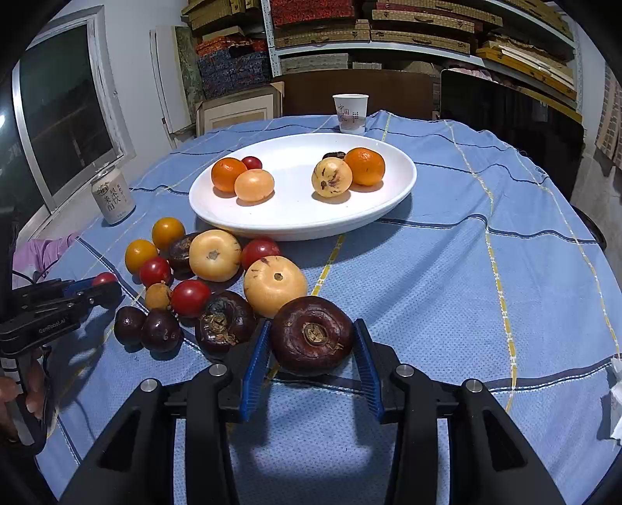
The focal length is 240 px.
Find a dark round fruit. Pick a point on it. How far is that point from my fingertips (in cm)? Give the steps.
Where the fingertips would meet: pixel (314, 330), depth ≈ 12.9 cm
Dark round fruit: pixel (311, 333), depth ≈ 11.0 cm
Forward = object depth - fingertip depth = 11.0 - 12.9 = -1.9 cm
Right of the fingertips ≈ -0.1 cm
Down from the fingertips ≈ -0.4 cm
Total distance = √(forward² + right² + down²) = √((-1.9)² + (-0.1)² + (-0.4)²) = 1.9 cm
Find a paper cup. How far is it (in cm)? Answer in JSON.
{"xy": [350, 106], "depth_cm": 38.8}
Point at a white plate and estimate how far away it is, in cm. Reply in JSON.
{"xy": [294, 214], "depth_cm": 22.9}
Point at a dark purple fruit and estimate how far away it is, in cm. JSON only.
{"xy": [130, 318], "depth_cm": 13.9}
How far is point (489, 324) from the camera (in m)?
0.131
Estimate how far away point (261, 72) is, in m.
1.105
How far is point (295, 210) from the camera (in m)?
0.234
